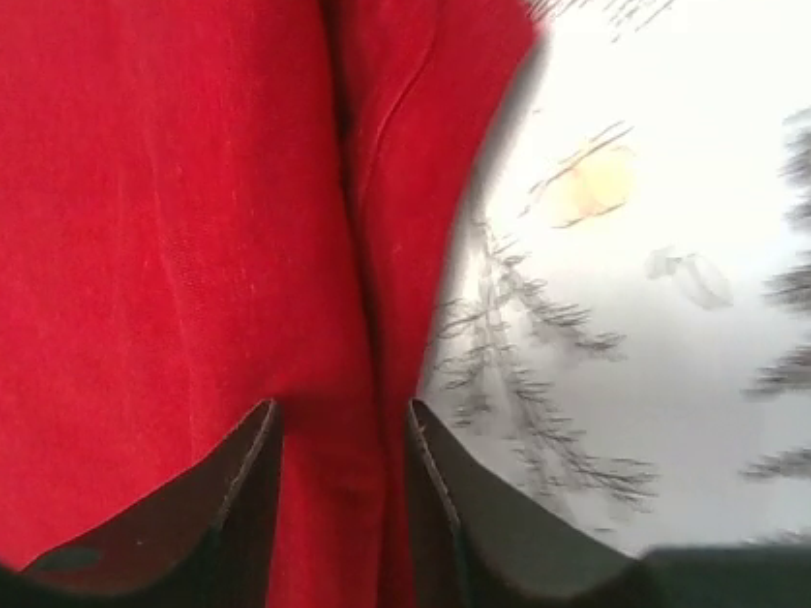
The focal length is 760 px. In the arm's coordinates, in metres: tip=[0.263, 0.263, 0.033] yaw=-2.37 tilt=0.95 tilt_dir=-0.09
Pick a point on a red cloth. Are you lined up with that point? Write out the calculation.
Red cloth: pixel (184, 88)
Where the gripper would land, going straight down: (340, 418)
Error right in the picture ≈ -0.026 m
Error up in the picture ≈ 0.063 m
Picture right, in the arm's axes = (cos(yaw), sin(yaw)) = (cos(-2.37), sin(-2.37)) = (-0.717, -0.697)
Picture up, in the arm's axes = (-sin(yaw), cos(yaw)) = (0.697, -0.717)
Move = error right × picture right + error up × picture up = -0.026 × (-0.717, -0.697) + 0.063 × (0.697, -0.717) = (0.063, -0.027) m
Target = tip + move = (0.263, 0.263) + (0.063, -0.027) = (0.326, 0.236) m
Length of the move = √(0.063² + (-0.027)²) = 0.069 m
Lined up (within 0.02 m)? 0.069 ≥ 0.02, so no
